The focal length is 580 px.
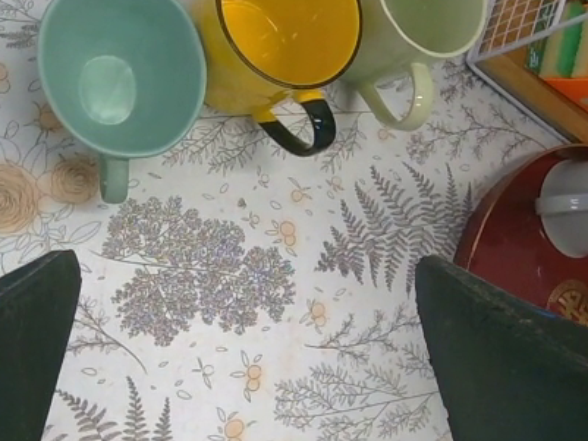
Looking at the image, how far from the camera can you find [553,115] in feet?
1.660

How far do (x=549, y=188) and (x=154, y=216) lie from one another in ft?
1.090

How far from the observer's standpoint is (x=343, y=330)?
409mm

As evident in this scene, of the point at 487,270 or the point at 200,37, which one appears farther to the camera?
the point at 487,270

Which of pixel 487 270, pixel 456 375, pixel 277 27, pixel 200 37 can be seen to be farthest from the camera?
pixel 487 270

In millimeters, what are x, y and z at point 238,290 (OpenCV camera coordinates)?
(-36, 45, 372)

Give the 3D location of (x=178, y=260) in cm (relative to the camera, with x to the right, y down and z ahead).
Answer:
(-7.2, 2.4, 35.4)

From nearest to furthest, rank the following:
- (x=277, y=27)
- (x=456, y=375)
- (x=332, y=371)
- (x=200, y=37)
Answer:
(x=456, y=375) → (x=200, y=37) → (x=277, y=27) → (x=332, y=371)

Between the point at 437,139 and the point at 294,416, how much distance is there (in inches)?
9.26

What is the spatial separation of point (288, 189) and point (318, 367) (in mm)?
123

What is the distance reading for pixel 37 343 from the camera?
4.71 inches

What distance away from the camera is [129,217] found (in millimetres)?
340

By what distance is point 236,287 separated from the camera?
1.218 feet

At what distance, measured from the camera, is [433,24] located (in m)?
0.387

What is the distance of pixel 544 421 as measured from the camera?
89 mm

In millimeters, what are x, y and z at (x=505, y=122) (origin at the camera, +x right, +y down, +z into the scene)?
(178, -83, 496)

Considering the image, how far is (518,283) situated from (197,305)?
275 millimetres

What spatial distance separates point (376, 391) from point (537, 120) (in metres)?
0.275

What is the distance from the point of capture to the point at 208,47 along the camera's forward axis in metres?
0.301

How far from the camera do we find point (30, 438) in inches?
4.60

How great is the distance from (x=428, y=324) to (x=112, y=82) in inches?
10.26

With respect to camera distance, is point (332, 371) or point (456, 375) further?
point (332, 371)

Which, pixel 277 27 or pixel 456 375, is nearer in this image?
pixel 456 375
